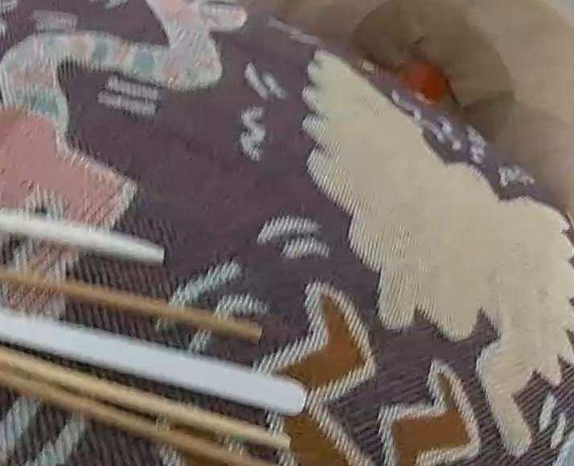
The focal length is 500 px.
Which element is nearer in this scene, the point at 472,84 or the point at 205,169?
the point at 205,169

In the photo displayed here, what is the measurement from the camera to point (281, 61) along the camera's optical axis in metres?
0.357

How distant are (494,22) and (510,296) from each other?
0.419 metres

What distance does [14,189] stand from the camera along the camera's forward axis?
0.615ft

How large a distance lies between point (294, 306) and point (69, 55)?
0.665ft

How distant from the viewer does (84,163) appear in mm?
212

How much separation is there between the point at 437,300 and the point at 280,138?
122 millimetres

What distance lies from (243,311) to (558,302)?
0.240 m

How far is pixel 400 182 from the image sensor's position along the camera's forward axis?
0.999 feet

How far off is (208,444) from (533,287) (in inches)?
9.77

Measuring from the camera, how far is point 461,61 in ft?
1.869

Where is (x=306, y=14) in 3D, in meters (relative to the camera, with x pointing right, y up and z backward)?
(0.040, 0.279, -0.593)

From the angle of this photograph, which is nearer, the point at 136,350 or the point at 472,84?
the point at 136,350

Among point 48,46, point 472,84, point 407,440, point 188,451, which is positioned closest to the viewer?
point 188,451

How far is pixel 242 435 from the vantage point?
0.157 meters

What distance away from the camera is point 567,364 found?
0.272m

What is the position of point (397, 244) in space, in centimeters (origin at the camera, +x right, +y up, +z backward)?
(5.9, -0.4, -26.1)

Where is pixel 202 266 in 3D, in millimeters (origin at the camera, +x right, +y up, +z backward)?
(-34, -13, -198)

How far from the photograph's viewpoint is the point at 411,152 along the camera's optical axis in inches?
13.32

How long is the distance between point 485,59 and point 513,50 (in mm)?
40

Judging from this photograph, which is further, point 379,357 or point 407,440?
point 379,357

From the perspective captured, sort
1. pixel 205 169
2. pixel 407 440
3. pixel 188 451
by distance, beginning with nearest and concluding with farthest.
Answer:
pixel 188 451 → pixel 407 440 → pixel 205 169

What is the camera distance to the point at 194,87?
28.8cm
